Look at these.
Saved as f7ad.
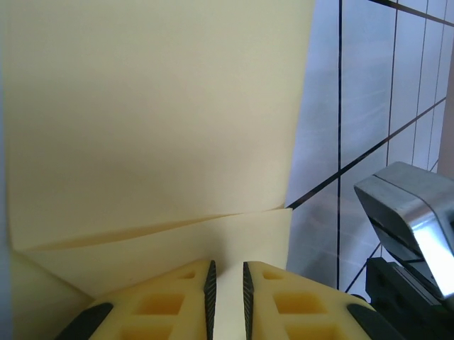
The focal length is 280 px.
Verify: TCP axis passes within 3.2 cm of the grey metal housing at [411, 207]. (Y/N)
N

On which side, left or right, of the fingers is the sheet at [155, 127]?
left

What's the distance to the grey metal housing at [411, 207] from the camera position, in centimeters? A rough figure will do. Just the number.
10

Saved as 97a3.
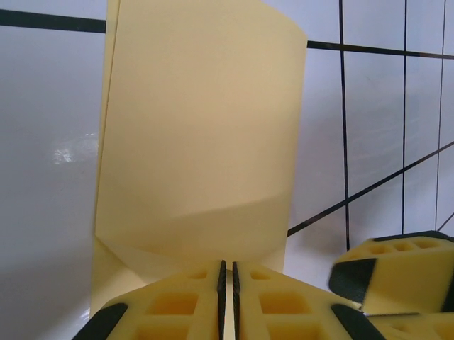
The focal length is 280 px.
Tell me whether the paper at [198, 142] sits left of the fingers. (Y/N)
Y

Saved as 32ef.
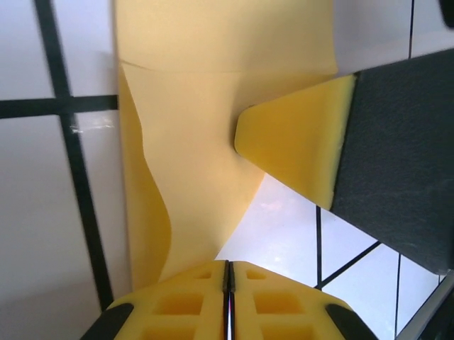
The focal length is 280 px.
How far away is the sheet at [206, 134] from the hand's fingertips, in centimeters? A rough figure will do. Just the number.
5

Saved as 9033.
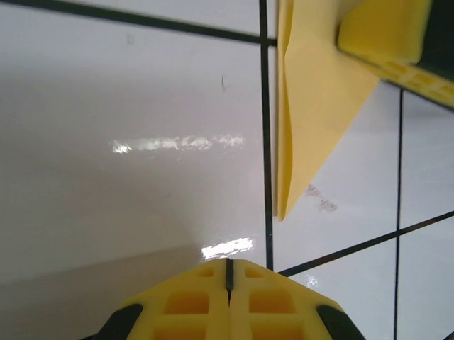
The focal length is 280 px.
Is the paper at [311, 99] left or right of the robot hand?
right

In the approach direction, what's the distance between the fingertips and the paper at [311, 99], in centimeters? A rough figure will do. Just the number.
6

